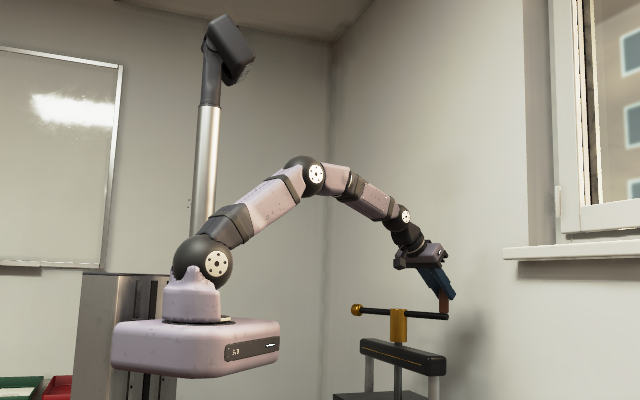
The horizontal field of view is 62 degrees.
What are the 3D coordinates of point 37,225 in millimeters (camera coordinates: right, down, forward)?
(-1150, 104, 2156)

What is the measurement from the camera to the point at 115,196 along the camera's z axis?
7.504 feet

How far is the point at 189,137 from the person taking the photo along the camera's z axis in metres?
2.433

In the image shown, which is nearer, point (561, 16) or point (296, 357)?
point (561, 16)

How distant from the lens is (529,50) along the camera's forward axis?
4.602ft

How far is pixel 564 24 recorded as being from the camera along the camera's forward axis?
135.3 centimetres

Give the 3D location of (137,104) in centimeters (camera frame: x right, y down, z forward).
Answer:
(-81.7, -42.7, 236.9)

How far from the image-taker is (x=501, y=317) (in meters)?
1.389

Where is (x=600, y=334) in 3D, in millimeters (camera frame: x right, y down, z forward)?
(585, 280, 1104)

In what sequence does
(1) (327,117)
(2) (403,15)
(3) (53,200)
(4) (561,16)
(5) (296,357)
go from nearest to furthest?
(4) (561,16) → (2) (403,15) → (3) (53,200) → (5) (296,357) → (1) (327,117)

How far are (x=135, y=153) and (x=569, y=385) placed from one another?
190.1 cm

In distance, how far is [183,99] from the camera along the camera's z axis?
2446 mm

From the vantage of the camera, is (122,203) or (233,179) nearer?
(122,203)

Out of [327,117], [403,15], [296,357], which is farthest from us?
[327,117]

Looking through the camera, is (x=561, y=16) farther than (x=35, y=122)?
No

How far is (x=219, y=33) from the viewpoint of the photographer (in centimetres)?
115.9

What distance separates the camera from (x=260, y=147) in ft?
8.363

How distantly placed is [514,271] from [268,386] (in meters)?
1.452

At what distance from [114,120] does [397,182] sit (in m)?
1.263

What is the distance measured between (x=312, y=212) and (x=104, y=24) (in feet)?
4.182

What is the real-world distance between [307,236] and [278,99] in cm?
69.0

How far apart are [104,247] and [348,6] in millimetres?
1494

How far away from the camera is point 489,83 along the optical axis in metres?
1.518
